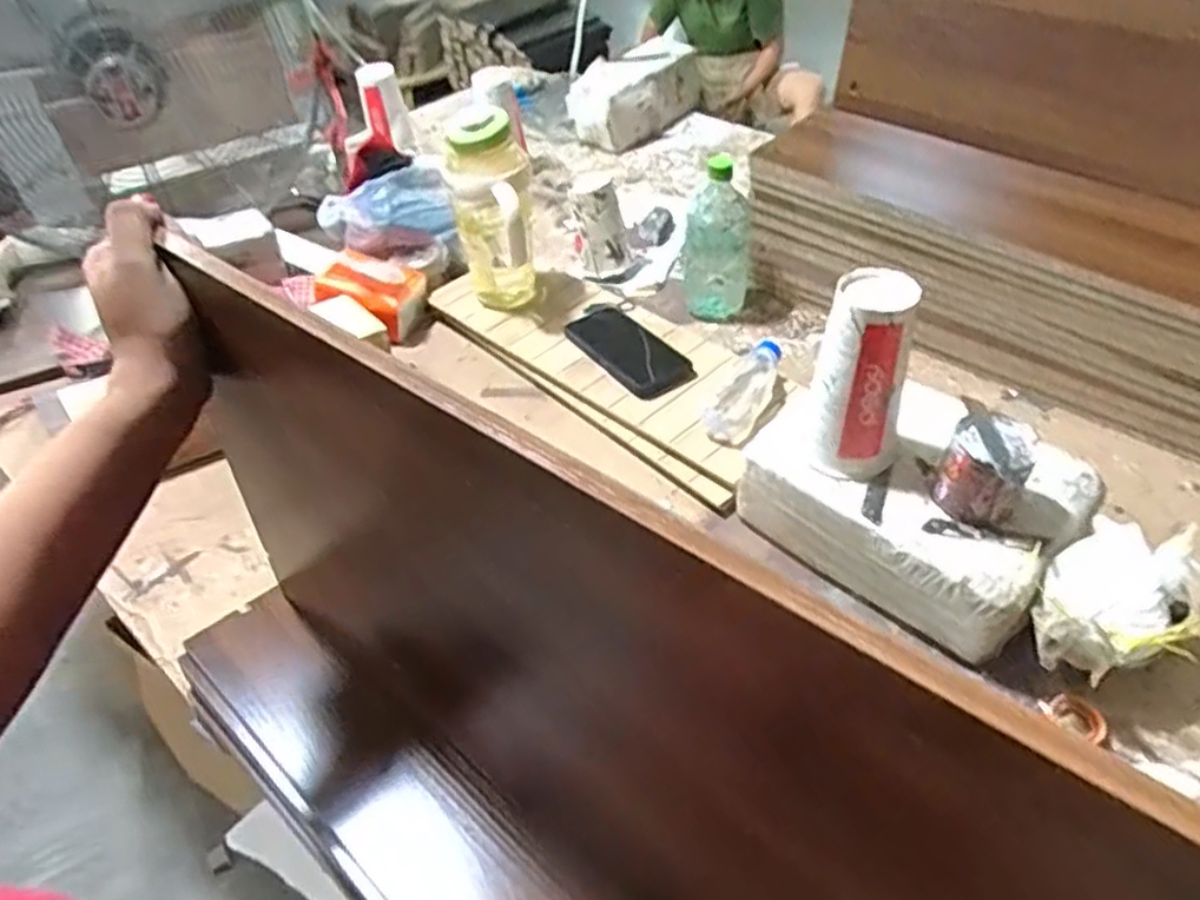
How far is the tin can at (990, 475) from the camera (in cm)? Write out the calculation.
Opposite edges: (1009, 418), (957, 521)
True span ≈ 9.4 cm
Span in pixels = √((1009 − 957)² + (521 − 418)²) = 115 px
Focal length ≈ 820 px
Depth = focal length × true span ÷ span in pixels = 820 × 9.4 ÷ 115 = 67.0 cm
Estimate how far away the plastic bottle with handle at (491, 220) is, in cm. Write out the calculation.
Opposite edges: (482, 105), (502, 312)
True span ≈ 25.0 cm
Span in pixels = √((502 − 482)² + (312 − 105)²) = 208 px
Depth = focal length × true span ÷ span in pixels = 820 × 25.0 ÷ 208 = 98.6 cm
